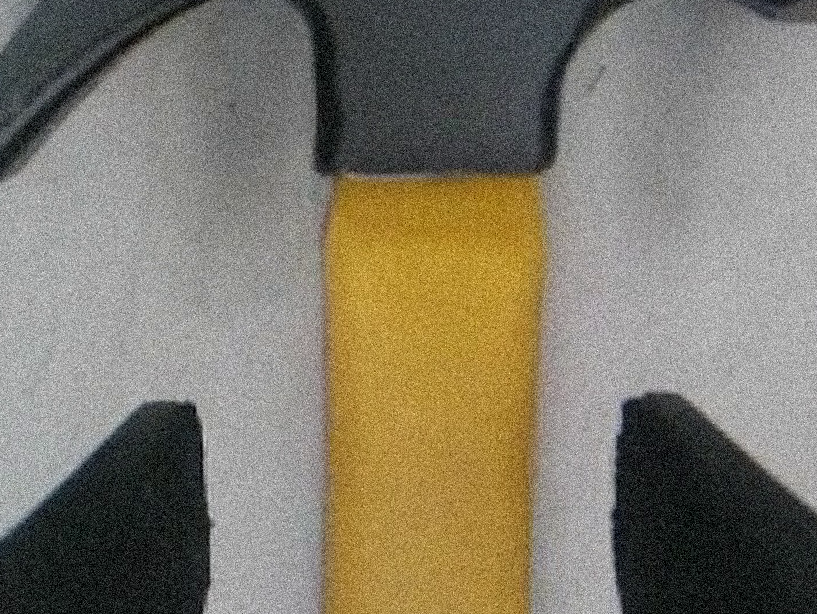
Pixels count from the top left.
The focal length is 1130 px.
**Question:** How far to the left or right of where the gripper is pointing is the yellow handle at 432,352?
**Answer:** right: 0.2 cm

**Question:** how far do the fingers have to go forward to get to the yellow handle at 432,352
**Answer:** 0.7 cm

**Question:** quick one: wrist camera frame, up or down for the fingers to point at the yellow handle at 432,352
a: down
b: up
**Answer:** b

